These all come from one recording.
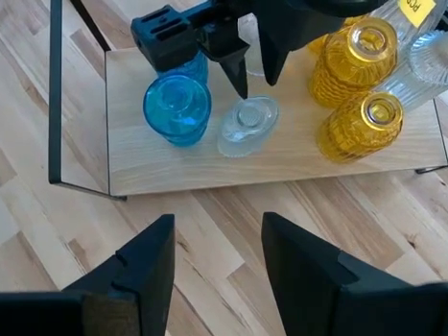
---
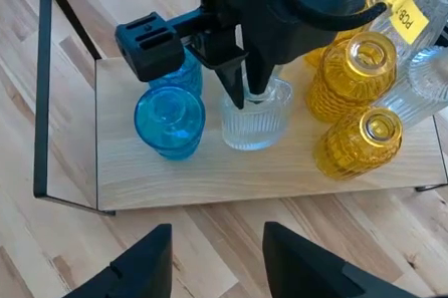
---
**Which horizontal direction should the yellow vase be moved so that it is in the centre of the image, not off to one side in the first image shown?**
left

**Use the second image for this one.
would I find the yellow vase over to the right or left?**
right

